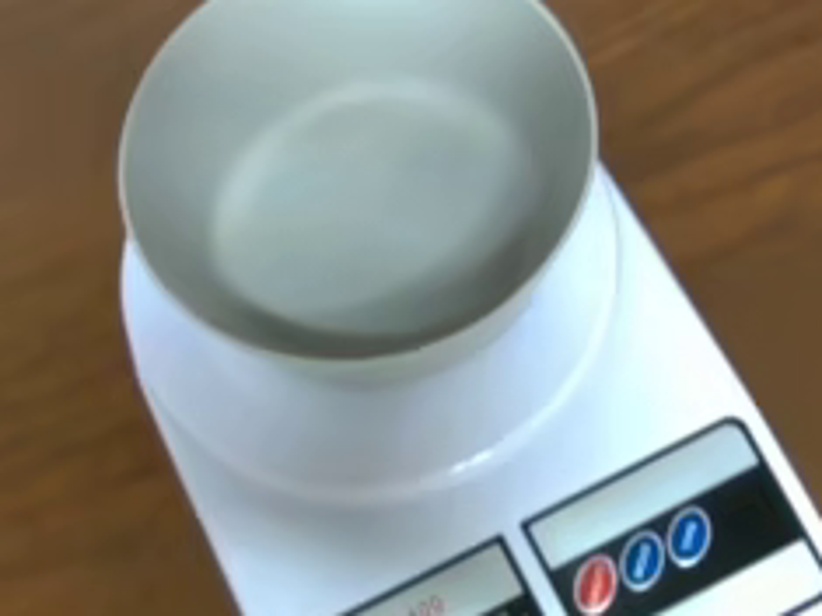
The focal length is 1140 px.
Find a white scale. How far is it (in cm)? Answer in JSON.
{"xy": [526, 547], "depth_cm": 31.0}
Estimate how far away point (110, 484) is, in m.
0.350
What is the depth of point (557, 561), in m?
0.308
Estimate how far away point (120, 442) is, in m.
0.354
